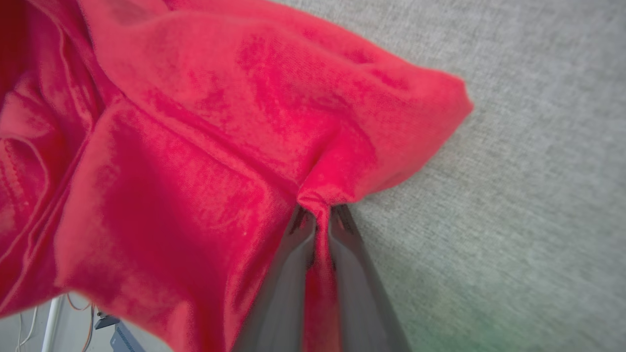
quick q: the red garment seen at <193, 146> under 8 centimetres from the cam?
Nope.

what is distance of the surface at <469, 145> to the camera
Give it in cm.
~7.8 centimetres.

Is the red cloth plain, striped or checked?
Plain

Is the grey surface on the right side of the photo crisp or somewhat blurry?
Somewhat blurry

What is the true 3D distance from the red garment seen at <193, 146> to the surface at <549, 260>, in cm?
~14.5 centimetres.

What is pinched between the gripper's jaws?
A fold of red fabric

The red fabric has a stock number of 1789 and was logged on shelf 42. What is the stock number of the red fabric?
1789

